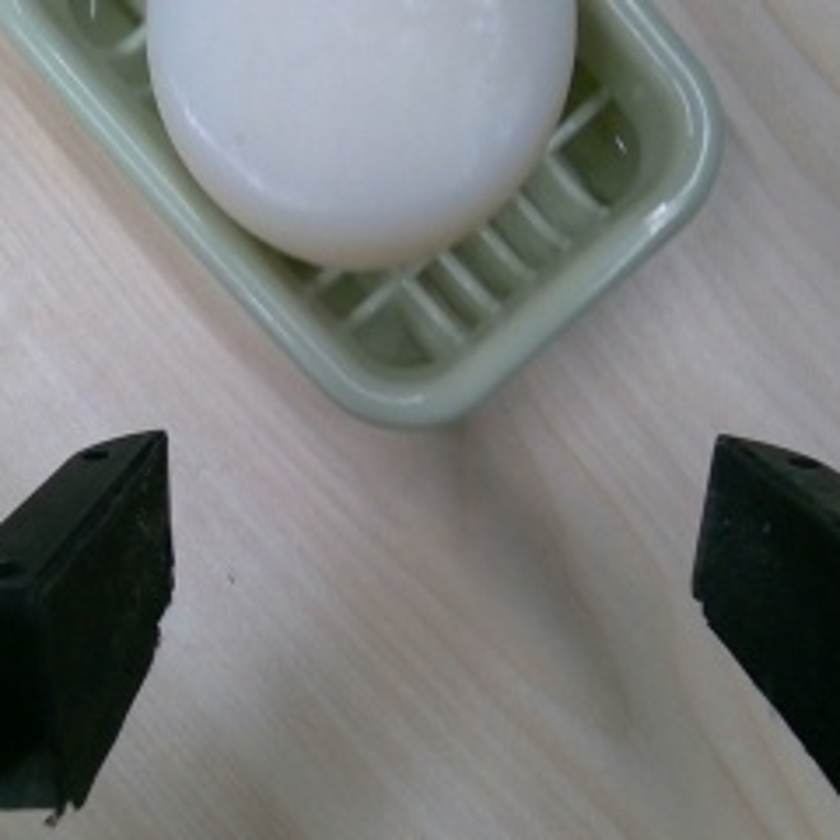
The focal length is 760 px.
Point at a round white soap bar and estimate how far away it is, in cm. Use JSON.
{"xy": [362, 113], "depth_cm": 10.9}
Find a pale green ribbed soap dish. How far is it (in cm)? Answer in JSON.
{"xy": [596, 264], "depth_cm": 12.8}
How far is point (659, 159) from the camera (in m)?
0.13
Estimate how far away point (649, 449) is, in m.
0.16
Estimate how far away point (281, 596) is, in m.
0.17
